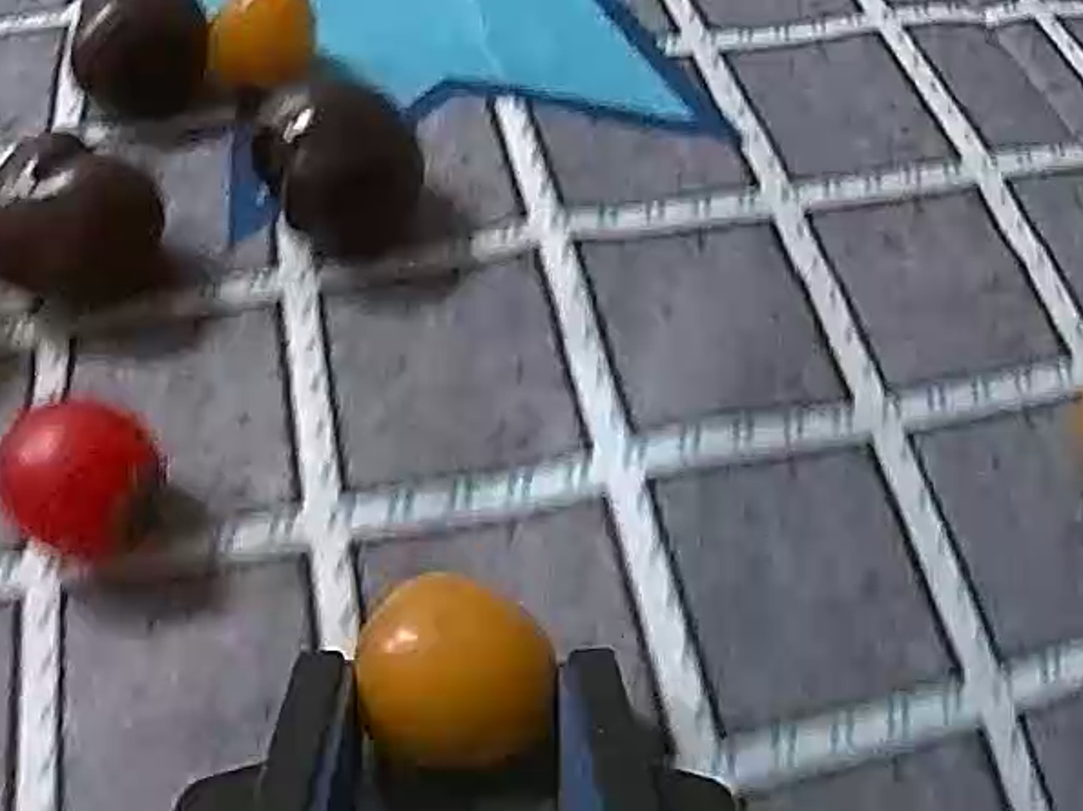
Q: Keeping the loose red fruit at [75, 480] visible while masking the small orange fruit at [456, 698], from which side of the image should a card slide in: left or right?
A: Right.
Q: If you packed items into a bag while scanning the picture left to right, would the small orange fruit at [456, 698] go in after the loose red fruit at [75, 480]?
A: Yes.
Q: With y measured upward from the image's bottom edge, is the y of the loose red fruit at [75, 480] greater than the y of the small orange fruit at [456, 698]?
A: Yes.
